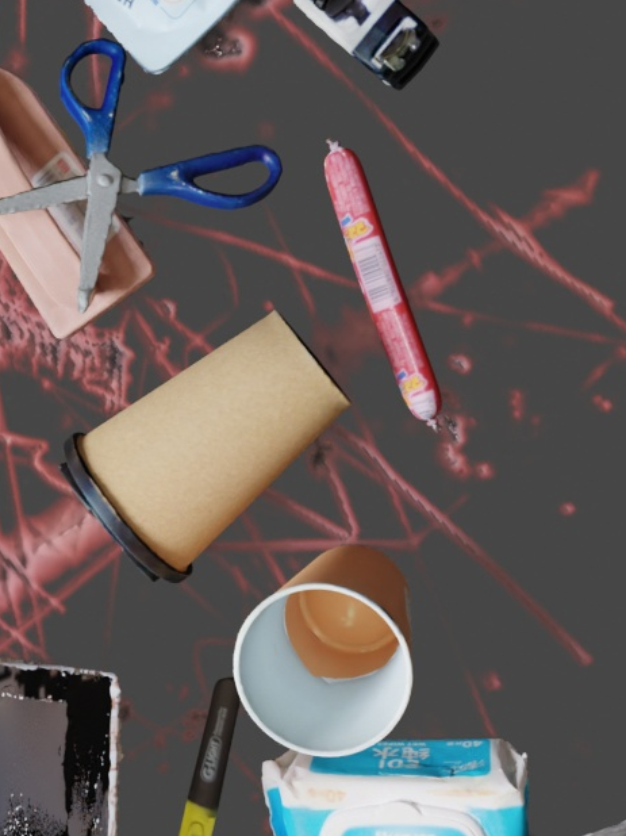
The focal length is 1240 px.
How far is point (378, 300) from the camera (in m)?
0.607
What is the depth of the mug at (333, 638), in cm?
59.4
